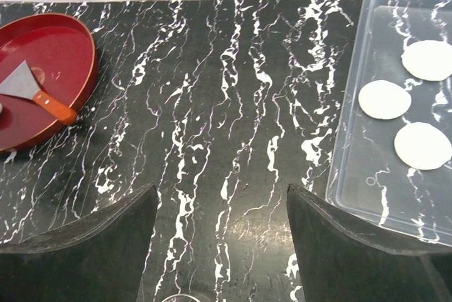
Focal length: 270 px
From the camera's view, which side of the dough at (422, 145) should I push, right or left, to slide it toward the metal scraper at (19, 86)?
right

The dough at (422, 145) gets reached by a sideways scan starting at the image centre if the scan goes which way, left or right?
right

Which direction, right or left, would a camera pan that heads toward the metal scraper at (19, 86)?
left

